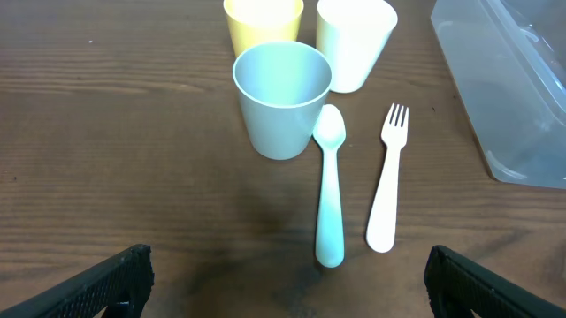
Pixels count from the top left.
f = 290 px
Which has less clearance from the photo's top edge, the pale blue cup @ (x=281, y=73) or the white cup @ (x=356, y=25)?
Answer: The white cup
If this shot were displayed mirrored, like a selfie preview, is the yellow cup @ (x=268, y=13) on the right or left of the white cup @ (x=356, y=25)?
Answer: Right
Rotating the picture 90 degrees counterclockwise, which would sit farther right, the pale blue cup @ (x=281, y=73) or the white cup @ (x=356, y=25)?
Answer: The pale blue cup
